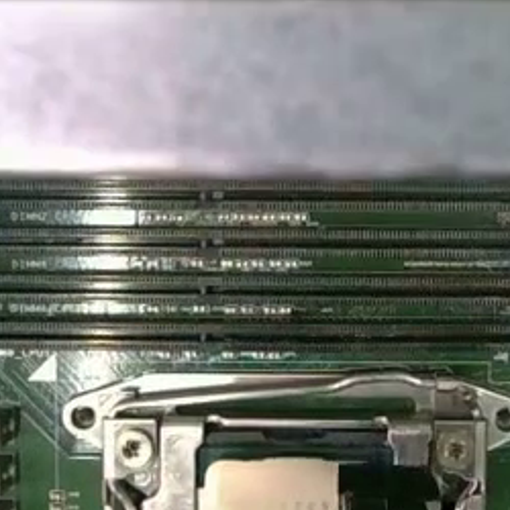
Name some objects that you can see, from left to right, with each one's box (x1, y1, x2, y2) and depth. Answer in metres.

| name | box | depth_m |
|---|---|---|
| silver screw | [118, 428, 155, 469] | 0.179 |
| silver screw | [437, 435, 471, 467] | 0.178 |

